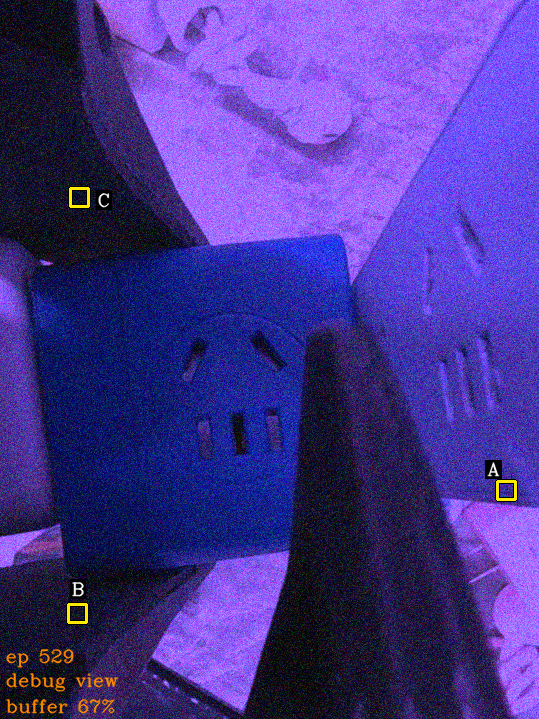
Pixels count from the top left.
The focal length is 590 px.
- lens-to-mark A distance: 6.2 centimetres
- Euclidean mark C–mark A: 7.4 centimetres
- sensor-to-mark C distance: 9.5 centimetres
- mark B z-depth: 8.5 centimetres
